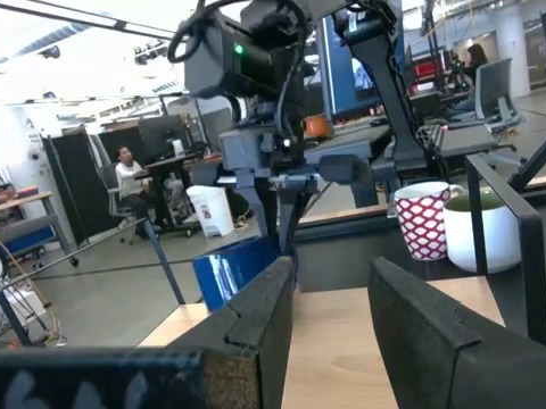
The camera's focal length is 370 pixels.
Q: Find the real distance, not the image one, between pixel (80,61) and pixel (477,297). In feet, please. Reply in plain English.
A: Straight line: 18.1 ft.
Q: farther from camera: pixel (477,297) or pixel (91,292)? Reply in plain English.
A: Pixel (91,292).
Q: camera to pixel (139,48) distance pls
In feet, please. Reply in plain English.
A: I'd estimate 16.4 ft.
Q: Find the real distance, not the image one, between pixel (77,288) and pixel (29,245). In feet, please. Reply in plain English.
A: My estimate is 2.4 ft.
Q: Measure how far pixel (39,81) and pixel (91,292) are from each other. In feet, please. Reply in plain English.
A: roughly 9.4 ft
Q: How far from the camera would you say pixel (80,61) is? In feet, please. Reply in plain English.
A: It's roughly 15.7 ft from the lens.
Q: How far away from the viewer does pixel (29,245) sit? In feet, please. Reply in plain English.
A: Looks like 12.7 ft.
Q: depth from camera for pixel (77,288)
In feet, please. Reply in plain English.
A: Roughly 11.9 ft.
